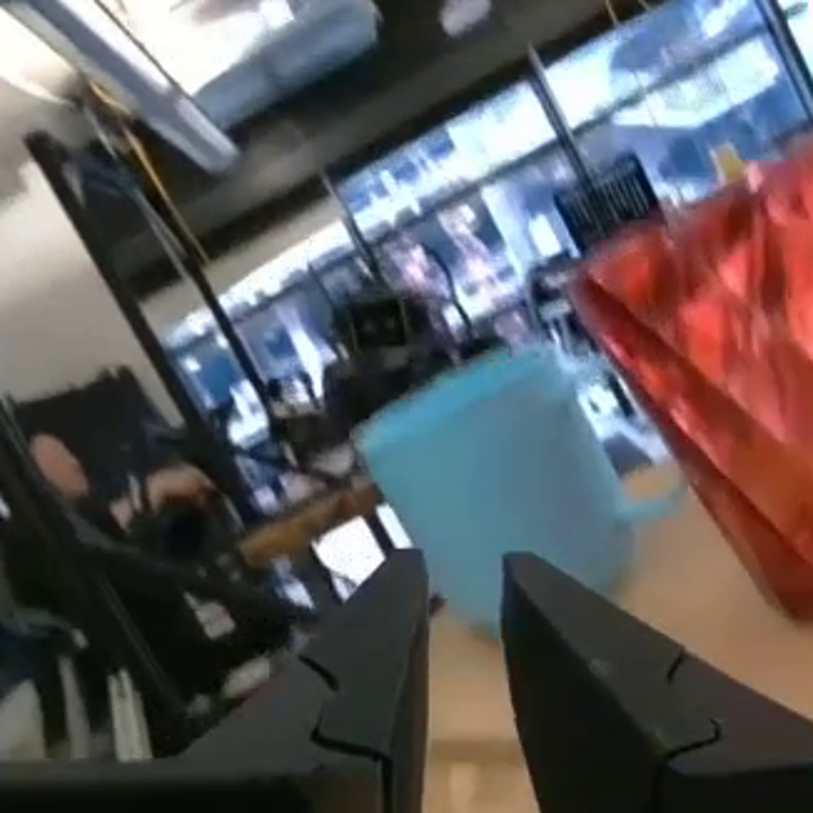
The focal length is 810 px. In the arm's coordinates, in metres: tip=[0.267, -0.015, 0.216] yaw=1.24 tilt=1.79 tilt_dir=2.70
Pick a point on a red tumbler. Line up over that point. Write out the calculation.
Red tumbler: at (796, 375)
Going straight down, the gripper lands: below the picture
Error right in the picture ~ 0.083 m
Error up in the picture ~ 0.082 m
Picture right, in the arm's axes = (cos(yaw), sin(yaw)) = (cos(1.24), sin(1.24)) = (0.325, 0.946)
Picture up, in the arm's axes = (-sin(yaw), cos(yaw)) = (-0.946, 0.325)
Move = error right * picture right + error up * picture up = 0.083 * (0.325, 0.946) + 0.082 * (-0.946, 0.325) = (-0.051, 0.105) m
Goal = tip + move = (0.267, -0.015) + (-0.051, 0.105) = (0.216, 0.090) m
Length of the move = sqrt((-0.051)**2 + 0.105**2) = 0.117 m
Lined up to begin with (within 0.02 m)? 0.117 >= 0.02, so no
